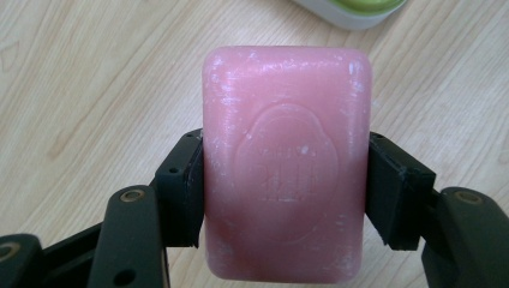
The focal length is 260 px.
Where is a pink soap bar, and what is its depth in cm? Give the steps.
Position in the image: (287, 94)
Endpoints: (205, 165), (366, 165)
Size in the image = 366 - 205 = 161 px
Actual size ~ 4.4 cm
Distance = focal length * actual size / size in the image = 260 * 4.4 / 161 = 7.1 cm
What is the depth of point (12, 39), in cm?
16.0
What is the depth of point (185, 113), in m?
0.157
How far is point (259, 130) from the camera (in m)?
0.068
